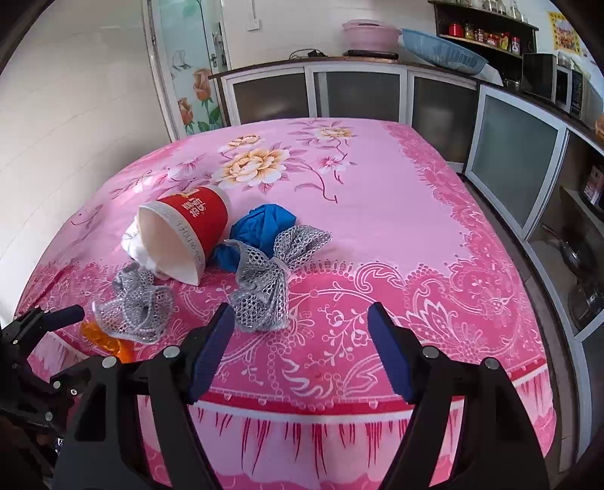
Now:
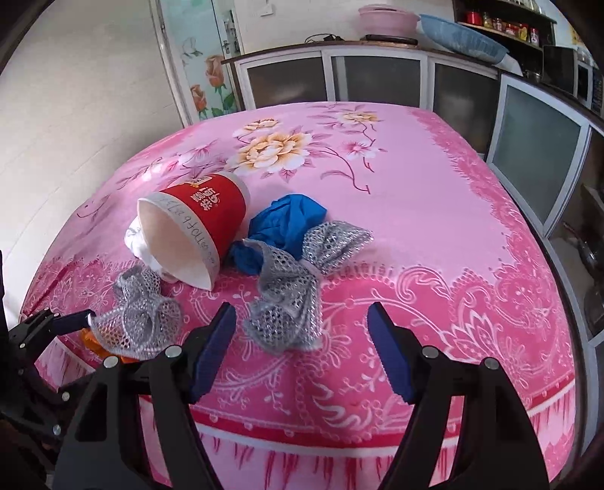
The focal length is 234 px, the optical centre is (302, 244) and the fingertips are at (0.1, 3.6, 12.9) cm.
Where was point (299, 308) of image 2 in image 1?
[269, 295]
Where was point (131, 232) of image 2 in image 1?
[128, 237]
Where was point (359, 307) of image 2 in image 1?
[322, 296]
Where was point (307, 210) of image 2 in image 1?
[279, 217]
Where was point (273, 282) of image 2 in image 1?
[248, 274]
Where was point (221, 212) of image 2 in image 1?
[206, 219]
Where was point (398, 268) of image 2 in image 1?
[357, 264]
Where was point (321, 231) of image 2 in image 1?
[289, 234]
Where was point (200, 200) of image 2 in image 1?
[190, 208]
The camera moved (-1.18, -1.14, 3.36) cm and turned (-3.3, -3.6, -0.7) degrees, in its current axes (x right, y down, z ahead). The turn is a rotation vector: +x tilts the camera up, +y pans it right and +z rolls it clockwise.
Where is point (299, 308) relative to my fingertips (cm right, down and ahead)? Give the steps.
Same point in image 1: (269, 295)
Lens distortion: small
Corrected for the turn = (269, 295) rotated by (3.3, 3.6, 0.7) degrees = (284, 280)
Parallax in y = 280 − 308 = -28 px
Pixels from centre = 280 − 244 = 36 px
Depth = (focal length × move down − pixels from centre × move ahead) ÷ parallax = (234 × (-1.14) − 36 × 3.36) ÷ (-28) = (-266.76 − 120.96) ÷ (-28) = -387.72 ÷ (-28) = 13.8 cm
Right of the camera = (x − centre x) × depth ÷ focal length = (299 − 302) × 13.8 ÷ 234 = -0.2 cm
Down from the camera = (y − centre y) × depth ÷ focal length = (308 − 244) × 13.8 ÷ 234 = 3.8 cm
Offset = (right, down, depth) − fingertips = (-0.2, 3.8, 13.8) − (0.1, 3.6, 12.9) = (-0.3, 0.2, 0.9) cm
Is that point where the fingertips would close? maybe
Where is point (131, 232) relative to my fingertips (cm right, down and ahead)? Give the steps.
Same point in image 1: (128, 237)
Lens distortion: too large to triangulate
Depth by eye ≈ 18.9 cm
Right of the camera ≈ -17.3 cm
Down from the camera ≈ -1.2 cm
Offset = (right, down, depth) − fingertips = (-17.3, -1.2, 18.9) − (0.1, 3.6, 12.9) = (-17.4, -4.8, 6.0) cm
Is that point where the fingertips would close? no
